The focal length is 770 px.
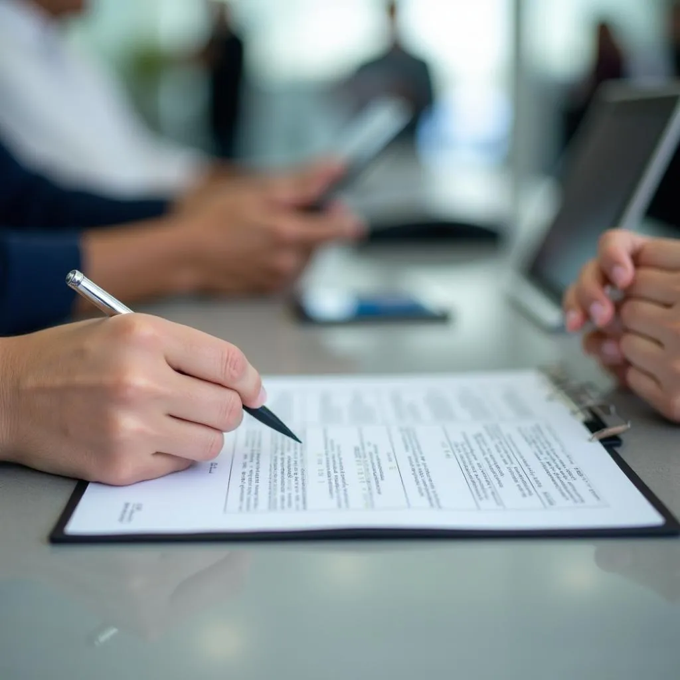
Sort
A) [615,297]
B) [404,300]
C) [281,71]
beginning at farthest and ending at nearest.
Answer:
[281,71] → [404,300] → [615,297]

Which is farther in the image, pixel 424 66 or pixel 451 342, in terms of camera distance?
pixel 424 66

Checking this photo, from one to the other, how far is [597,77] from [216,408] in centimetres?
146

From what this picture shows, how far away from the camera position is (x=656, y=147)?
2.37 ft

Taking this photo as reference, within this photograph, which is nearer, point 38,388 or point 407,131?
point 38,388

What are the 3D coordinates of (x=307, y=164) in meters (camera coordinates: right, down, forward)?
(-0.09, -0.46, 2.03)

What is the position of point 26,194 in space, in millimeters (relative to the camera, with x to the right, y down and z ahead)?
(-567, -262, 1400)

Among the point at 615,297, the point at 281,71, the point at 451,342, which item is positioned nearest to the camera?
the point at 615,297

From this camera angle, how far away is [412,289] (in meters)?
1.12

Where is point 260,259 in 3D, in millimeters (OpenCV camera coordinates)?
(-111, -112, 1083)

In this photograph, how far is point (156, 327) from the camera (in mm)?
481

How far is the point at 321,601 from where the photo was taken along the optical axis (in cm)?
37

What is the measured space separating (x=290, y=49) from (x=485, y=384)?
5.00m

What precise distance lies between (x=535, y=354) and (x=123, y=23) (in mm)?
5225

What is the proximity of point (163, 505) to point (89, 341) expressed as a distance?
12 cm

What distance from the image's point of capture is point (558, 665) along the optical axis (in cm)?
32

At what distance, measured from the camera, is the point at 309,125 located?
550 cm

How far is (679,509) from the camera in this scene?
0.44 m

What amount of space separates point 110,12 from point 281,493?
5.46m

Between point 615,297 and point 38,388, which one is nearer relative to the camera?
point 38,388

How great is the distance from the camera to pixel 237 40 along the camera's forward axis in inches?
204

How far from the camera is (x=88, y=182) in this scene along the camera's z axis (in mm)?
1949

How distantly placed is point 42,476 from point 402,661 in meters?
0.29
